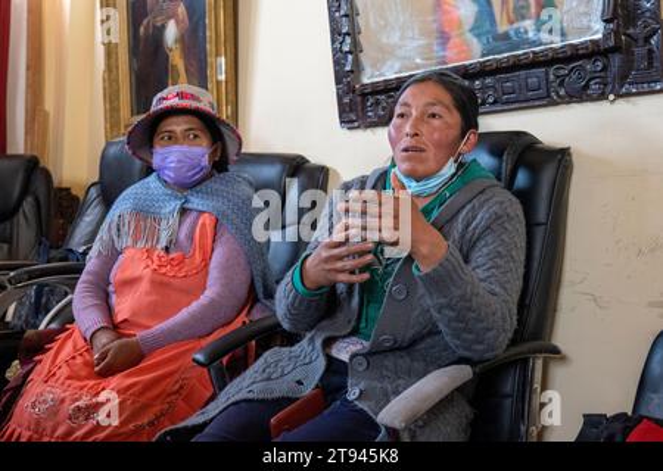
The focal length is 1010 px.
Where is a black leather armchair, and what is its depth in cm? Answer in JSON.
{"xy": [537, 302], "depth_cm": 243.8}
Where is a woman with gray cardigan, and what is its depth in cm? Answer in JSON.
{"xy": [395, 290], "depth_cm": 233.4}
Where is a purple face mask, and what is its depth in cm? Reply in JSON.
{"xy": [181, 165], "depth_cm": 289.0}
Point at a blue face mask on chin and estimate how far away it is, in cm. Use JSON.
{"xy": [433, 178], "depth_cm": 243.4}
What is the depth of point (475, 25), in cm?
281.2
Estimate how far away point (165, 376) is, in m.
2.600
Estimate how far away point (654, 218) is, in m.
2.495
